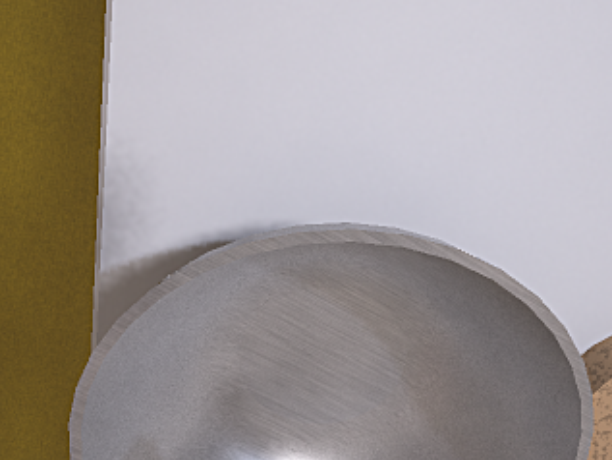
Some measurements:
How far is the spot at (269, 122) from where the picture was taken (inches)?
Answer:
about 7 inches
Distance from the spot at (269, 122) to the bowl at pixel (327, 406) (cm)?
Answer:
about 10 centimetres
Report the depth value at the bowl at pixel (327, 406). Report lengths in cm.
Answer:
about 21 centimetres
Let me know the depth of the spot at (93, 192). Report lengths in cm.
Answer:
about 107 centimetres
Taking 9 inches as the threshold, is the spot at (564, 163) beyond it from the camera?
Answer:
no
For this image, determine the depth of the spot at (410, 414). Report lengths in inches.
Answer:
about 8 inches
